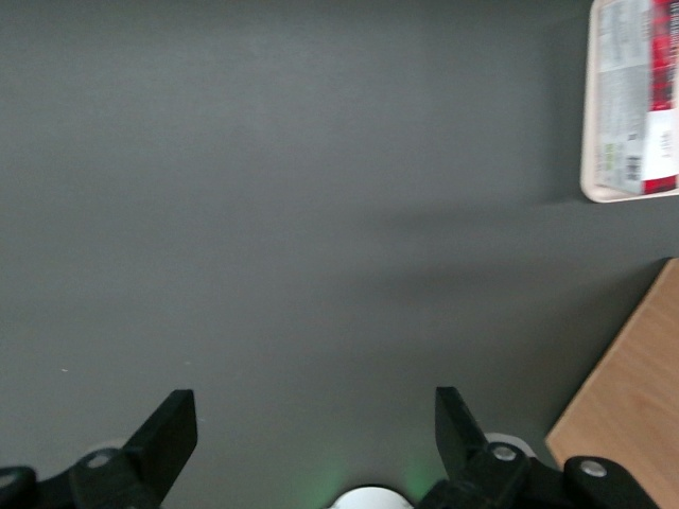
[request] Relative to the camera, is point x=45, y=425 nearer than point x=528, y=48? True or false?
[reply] False.
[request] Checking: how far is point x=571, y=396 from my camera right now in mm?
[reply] 661
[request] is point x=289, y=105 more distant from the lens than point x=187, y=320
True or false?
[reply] False.
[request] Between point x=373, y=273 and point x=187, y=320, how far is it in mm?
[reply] 299
